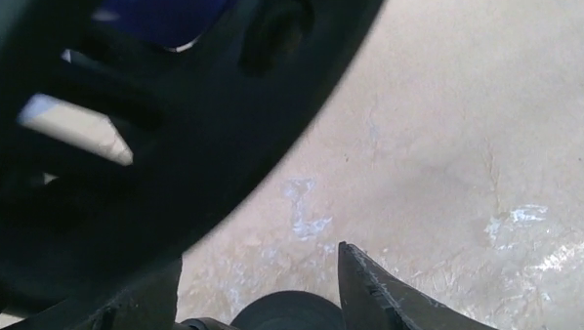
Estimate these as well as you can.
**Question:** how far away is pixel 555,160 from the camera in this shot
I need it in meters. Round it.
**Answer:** About 0.32m from the camera.

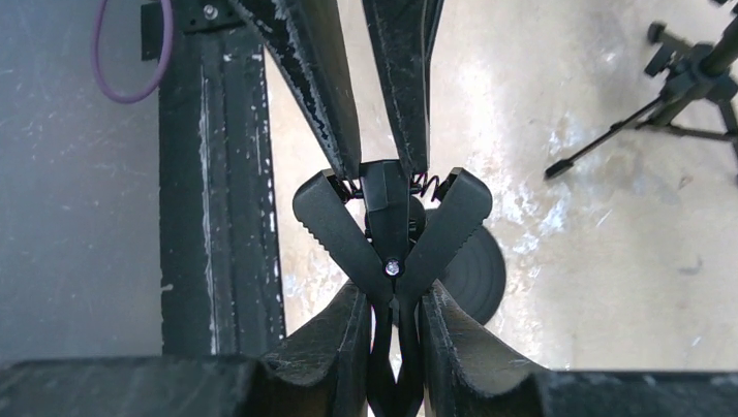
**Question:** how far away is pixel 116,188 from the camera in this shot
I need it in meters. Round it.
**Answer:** About 0.45m from the camera.

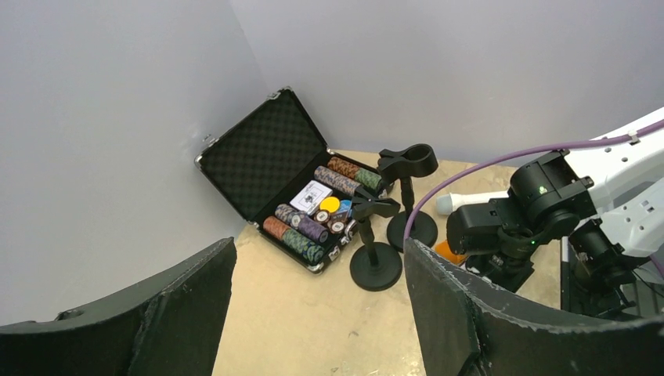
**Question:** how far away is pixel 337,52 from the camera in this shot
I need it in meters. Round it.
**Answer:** About 0.77m from the camera.

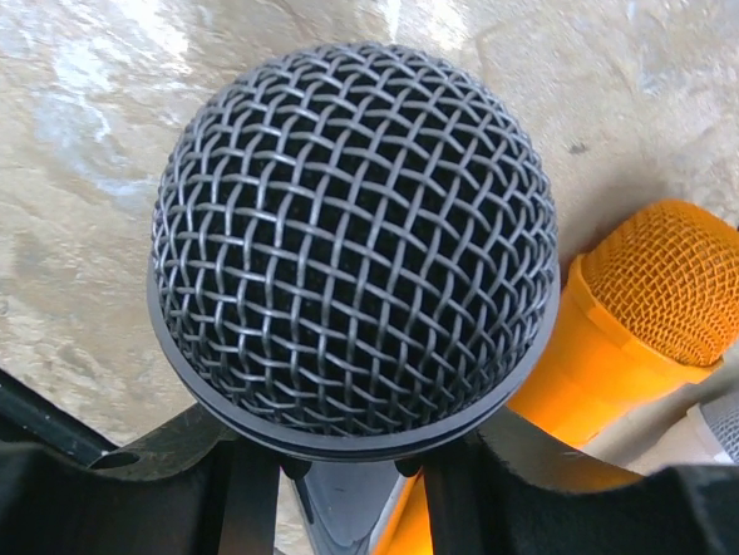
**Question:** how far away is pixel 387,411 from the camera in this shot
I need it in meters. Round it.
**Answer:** About 0.08m from the camera.

